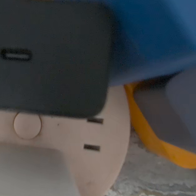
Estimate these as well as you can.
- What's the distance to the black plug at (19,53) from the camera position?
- 0.052 m
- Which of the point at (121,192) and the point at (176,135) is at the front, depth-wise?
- the point at (176,135)
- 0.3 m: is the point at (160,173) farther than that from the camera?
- no
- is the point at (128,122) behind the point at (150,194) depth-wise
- no
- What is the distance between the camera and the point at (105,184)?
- 0.104 m
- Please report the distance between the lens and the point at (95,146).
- 0.103 m
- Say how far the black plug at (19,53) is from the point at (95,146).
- 0.063 m
